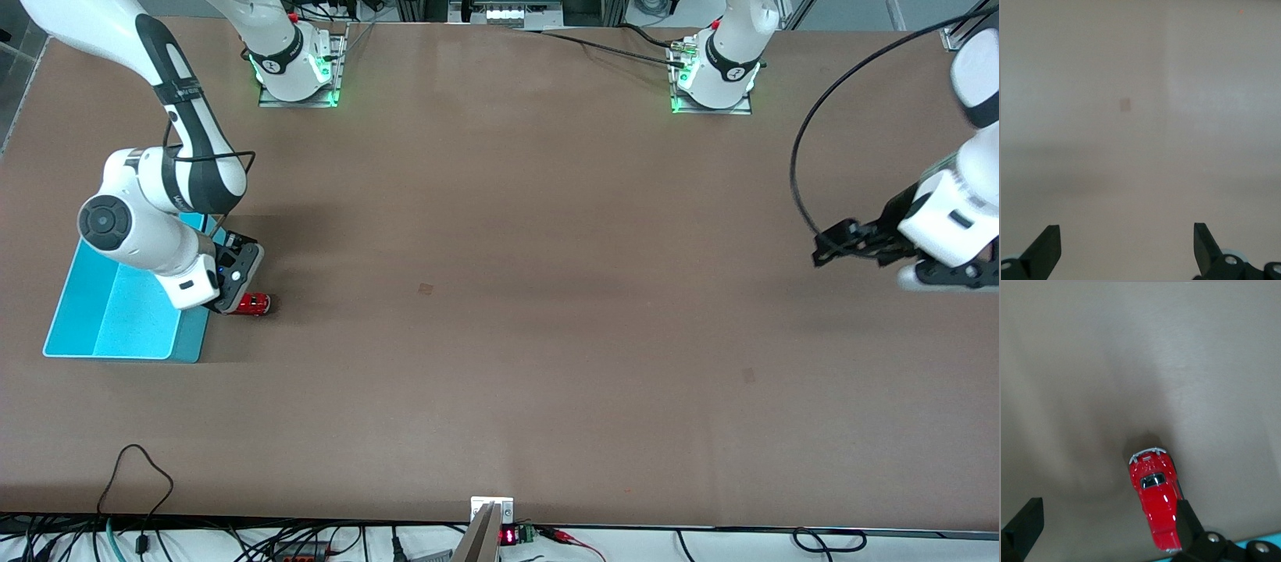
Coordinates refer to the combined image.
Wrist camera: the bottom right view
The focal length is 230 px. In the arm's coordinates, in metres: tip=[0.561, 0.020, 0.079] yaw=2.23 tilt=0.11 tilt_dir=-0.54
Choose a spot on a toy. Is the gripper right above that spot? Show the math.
Toy: at (1159, 502)
Spot straight below the gripper: (1123, 466)
Offset right in the picture ≈ 0.037 m
Offset up in the picture ≈ -0.018 m
Picture right, in the arm's axes = (cos(yaw), sin(yaw)) = (cos(2.23), sin(2.23)) = (-0.612, 0.790)
Picture up, in the arm's axes = (-sin(yaw), cos(yaw)) = (-0.790, -0.612)
Move = offset right * picture right + offset up * picture up = 0.037 * (-0.612, 0.790) + (-0.018) * (-0.790, -0.612) = (-0.008, 0.040) m
New position = tip + move = (0.561, 0.020) + (-0.008, 0.040) = (0.553, 0.060) m
Length of the move = sqrt((-0.008)^2 + 0.040^2) = 0.041 m
Lined up (within 0.02 m)? 0.041 >= 0.02, so no
